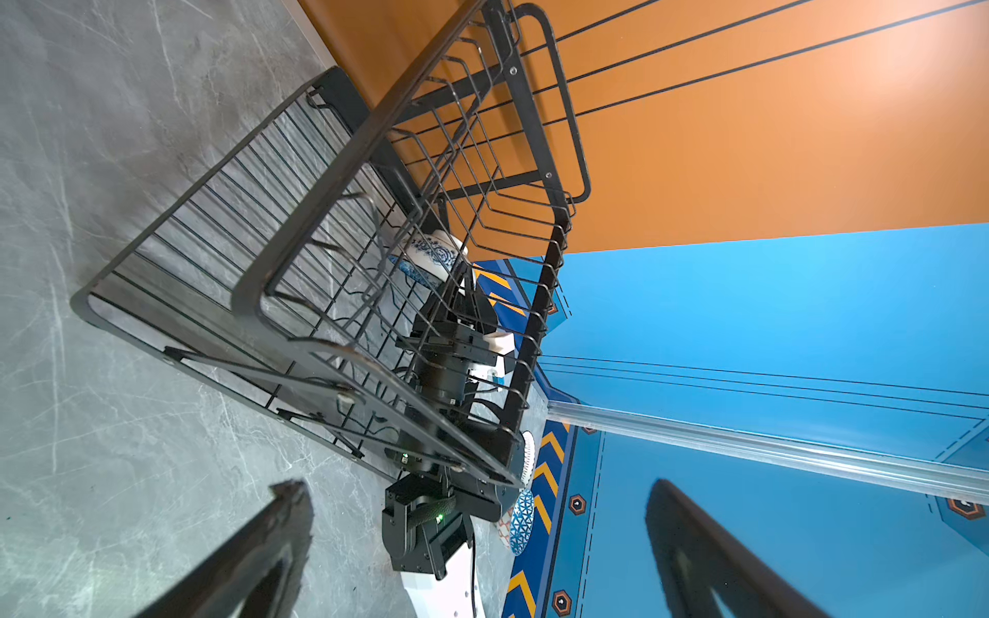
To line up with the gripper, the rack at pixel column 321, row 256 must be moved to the right in this image.
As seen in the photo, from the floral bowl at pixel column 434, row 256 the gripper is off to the right.
